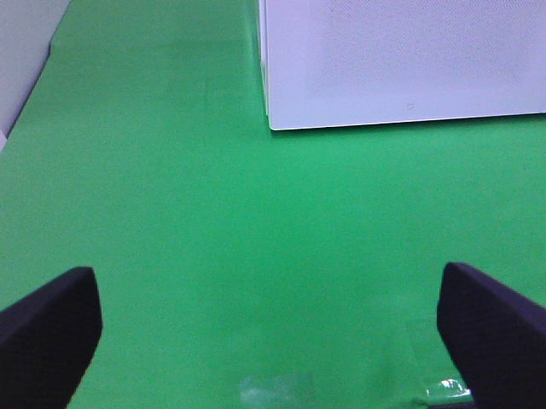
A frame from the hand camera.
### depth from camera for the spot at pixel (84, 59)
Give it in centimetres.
66.9 cm.

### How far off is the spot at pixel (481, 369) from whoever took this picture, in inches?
4.0 in.

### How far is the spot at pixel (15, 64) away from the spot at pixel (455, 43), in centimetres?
58.0 cm.

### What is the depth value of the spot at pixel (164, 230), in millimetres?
442 mm.

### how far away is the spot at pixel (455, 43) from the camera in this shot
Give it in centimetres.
45.3 cm.

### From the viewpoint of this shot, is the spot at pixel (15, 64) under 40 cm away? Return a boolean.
False

